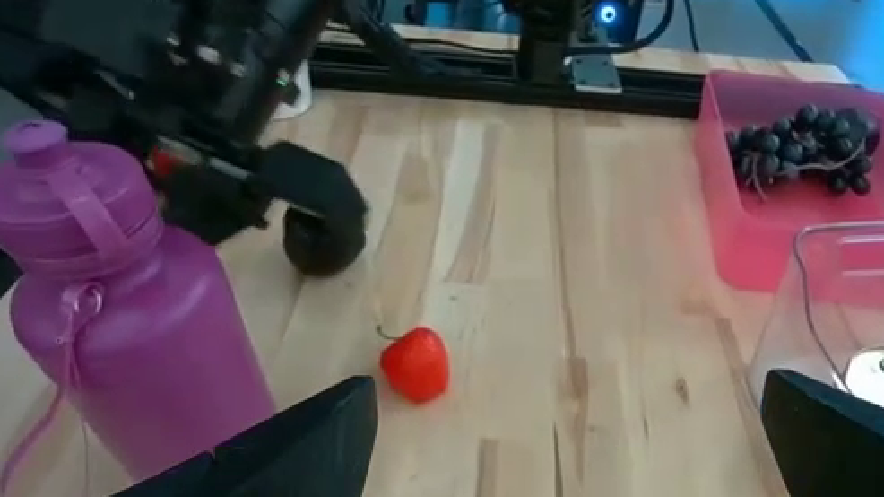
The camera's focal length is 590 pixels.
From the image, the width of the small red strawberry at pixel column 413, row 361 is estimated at 1.5 in.
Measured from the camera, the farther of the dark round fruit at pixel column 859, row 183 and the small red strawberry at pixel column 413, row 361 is the dark round fruit.
